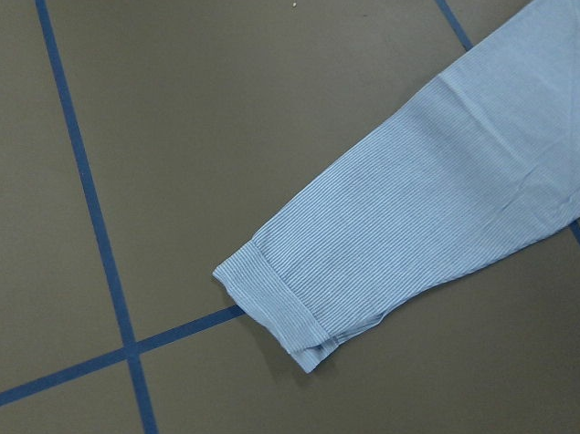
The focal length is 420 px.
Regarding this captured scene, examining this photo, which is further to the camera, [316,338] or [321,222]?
[321,222]

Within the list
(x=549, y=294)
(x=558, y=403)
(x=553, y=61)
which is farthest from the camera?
(x=553, y=61)

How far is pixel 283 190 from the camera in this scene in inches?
15.25

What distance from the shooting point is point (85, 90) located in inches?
16.12

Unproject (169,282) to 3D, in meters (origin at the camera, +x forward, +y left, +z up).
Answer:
(0.358, 0.102, -0.055)

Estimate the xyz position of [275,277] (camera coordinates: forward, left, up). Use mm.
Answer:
(359, 12, -51)

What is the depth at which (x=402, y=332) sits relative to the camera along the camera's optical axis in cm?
35.3

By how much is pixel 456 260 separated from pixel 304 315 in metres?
0.140

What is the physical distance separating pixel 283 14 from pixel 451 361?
373 mm

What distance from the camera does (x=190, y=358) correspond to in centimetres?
34.0

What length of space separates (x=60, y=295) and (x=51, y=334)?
0.031 metres

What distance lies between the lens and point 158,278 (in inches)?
14.11

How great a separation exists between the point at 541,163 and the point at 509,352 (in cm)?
17.9

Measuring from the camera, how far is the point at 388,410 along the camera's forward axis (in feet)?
1.094

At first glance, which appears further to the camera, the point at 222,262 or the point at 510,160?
the point at 510,160

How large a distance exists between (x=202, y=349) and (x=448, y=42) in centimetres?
38.7

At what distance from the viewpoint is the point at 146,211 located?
1.232ft

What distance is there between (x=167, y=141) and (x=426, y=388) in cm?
31.0

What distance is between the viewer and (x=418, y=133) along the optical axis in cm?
40.6

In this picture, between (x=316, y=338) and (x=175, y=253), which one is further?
(x=175, y=253)

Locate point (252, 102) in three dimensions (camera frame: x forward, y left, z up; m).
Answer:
(0.412, 0.036, 0.111)

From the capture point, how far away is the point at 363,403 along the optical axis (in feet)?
1.098

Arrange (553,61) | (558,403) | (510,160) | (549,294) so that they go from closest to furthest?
(558,403) → (549,294) → (510,160) → (553,61)
